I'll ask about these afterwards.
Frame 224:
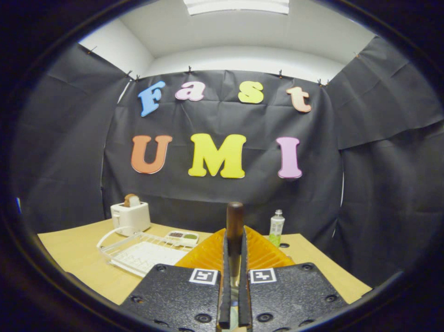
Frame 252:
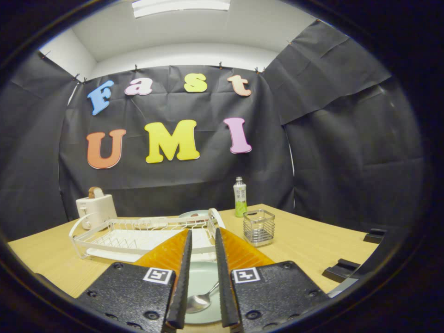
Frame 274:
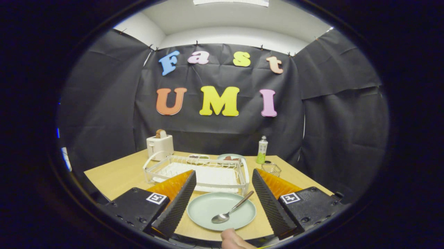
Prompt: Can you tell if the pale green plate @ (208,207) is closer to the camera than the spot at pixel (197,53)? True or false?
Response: true

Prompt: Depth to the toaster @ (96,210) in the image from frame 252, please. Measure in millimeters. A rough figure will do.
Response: about 413 mm

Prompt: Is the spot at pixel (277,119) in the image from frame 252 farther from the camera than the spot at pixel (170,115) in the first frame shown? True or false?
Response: true

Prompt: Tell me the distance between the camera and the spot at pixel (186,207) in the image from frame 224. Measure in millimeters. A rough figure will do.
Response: about 858 mm

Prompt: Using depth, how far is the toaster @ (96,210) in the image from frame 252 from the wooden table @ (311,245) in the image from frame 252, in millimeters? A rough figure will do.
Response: about 760 mm

